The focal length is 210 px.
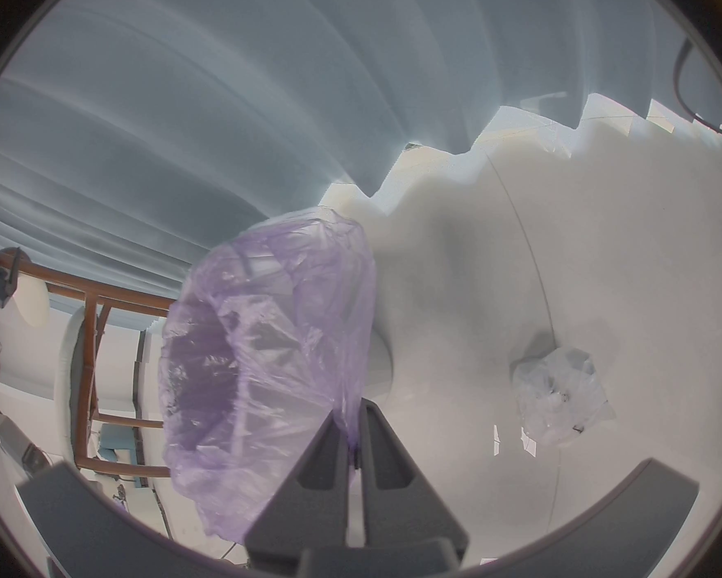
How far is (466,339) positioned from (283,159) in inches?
17.42

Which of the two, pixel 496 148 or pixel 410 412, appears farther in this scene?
pixel 496 148

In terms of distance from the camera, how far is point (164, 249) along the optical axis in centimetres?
50.6

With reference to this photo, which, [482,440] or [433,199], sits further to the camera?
[433,199]

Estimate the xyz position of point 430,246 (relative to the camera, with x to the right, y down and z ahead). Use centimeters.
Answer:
(11.0, -6.8, 33.0)

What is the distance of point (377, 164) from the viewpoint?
1.127 feet

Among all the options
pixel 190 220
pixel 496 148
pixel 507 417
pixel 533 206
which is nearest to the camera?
pixel 507 417

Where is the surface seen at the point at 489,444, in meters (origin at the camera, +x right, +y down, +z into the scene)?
(0.161, 0.189, 0.199)

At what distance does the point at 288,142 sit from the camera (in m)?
0.353

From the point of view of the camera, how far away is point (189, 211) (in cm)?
39.1

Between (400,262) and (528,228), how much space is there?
20.5 cm

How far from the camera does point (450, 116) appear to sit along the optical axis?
248 mm

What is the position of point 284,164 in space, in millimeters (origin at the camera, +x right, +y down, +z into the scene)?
(-148, -244, 370)

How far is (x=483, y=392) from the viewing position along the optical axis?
22.7 cm

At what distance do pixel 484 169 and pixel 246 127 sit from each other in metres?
0.421

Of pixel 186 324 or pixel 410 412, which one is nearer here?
pixel 186 324

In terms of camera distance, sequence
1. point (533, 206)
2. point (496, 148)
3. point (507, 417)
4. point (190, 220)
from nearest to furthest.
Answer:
point (507, 417), point (533, 206), point (496, 148), point (190, 220)

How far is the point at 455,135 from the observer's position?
0.273 metres

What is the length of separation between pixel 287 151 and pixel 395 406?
48.4 cm

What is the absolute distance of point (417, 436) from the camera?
250 millimetres

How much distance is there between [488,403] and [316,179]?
0.504m

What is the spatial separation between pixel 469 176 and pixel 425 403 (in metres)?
0.374

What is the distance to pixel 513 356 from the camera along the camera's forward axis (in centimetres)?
22.2
